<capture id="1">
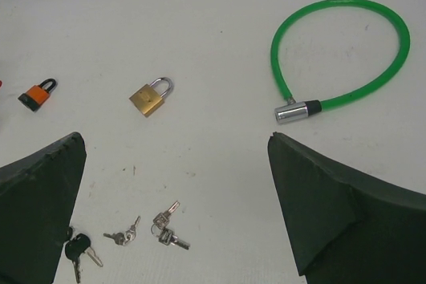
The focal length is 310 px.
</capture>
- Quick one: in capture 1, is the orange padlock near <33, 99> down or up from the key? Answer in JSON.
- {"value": "up"}
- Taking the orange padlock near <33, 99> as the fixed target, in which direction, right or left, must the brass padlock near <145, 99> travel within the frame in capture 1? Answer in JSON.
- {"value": "left"}
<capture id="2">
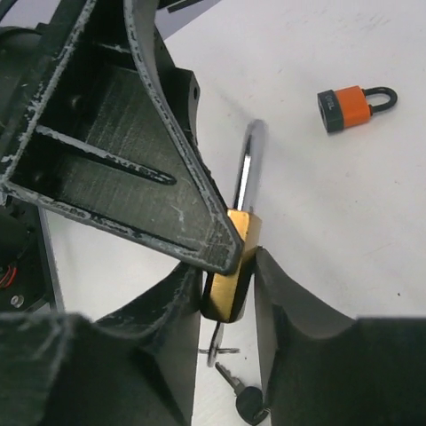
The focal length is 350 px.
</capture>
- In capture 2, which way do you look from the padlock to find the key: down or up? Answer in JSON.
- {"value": "down"}
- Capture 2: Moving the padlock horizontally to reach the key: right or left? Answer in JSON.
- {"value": "left"}
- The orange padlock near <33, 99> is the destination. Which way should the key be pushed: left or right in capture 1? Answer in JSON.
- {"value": "left"}
